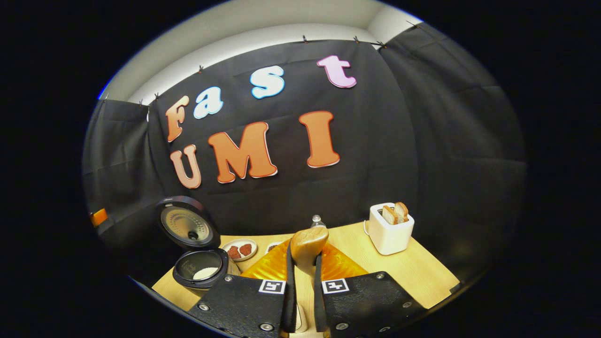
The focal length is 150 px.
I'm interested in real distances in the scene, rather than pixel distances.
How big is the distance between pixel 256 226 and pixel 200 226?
0.466 meters

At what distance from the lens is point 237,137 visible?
2.356 feet

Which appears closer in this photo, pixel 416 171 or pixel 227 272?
pixel 227 272

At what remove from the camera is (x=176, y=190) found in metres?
0.826

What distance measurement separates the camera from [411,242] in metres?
0.419

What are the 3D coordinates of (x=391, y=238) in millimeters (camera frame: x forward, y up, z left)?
(381, -245, -293)

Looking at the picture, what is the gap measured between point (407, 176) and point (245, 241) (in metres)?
0.989

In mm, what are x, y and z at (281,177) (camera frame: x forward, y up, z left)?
(746, -30, 99)

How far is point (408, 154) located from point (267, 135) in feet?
2.535

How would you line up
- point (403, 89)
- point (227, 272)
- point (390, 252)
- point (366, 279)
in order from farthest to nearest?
point (403, 89) → point (390, 252) → point (227, 272) → point (366, 279)

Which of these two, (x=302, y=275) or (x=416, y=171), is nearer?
(x=302, y=275)

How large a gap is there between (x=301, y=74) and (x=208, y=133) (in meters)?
0.641

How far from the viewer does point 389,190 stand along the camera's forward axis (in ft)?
2.368

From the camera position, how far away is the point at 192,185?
79.7cm

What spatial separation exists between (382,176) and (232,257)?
2.903 feet

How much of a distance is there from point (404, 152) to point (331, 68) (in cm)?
66.3

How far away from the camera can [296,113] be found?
2.244ft

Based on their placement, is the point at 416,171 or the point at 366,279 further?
the point at 416,171

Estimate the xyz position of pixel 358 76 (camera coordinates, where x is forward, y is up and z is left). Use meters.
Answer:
(0.632, 0.604, -0.313)

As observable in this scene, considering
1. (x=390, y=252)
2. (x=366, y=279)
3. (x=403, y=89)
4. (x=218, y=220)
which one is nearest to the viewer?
(x=366, y=279)

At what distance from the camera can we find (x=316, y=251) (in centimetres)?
10.3

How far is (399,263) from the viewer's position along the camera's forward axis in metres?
0.341

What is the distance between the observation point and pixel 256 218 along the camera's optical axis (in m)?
0.802
